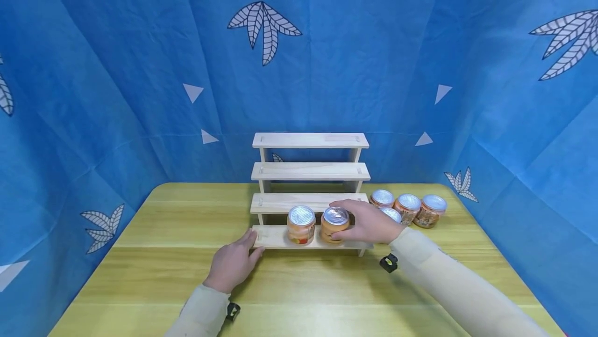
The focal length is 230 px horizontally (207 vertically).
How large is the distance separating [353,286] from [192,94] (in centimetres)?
64.0

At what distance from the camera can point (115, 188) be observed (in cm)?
61.5

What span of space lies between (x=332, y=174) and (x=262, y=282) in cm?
32.5

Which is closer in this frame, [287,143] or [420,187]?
[287,143]

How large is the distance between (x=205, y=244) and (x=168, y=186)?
0.967 ft

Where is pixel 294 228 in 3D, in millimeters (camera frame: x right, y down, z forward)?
(-5, 145, 491)

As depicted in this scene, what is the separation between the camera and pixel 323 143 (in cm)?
59.1

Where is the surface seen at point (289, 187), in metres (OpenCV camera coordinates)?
(-0.025, 0.071, 0.745)

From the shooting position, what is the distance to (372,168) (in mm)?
758

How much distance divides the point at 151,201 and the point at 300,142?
0.510 m

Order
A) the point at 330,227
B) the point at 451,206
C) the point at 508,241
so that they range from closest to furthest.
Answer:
1. the point at 330,227
2. the point at 508,241
3. the point at 451,206

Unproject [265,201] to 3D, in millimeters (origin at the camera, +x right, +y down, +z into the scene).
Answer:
(-79, 94, 574)

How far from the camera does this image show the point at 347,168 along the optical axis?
59.0 cm

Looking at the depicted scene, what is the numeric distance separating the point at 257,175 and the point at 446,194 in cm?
61.3

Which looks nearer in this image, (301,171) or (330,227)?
(330,227)

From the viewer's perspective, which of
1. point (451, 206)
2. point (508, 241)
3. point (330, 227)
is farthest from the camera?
point (451, 206)

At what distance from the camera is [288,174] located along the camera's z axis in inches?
22.50

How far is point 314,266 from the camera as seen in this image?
21.81 inches

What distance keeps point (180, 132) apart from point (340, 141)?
1.478ft

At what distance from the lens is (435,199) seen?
0.601 meters

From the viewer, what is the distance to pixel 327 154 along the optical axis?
70.2 centimetres

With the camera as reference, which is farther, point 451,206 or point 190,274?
point 451,206

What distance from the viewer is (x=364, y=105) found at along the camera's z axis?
0.594m
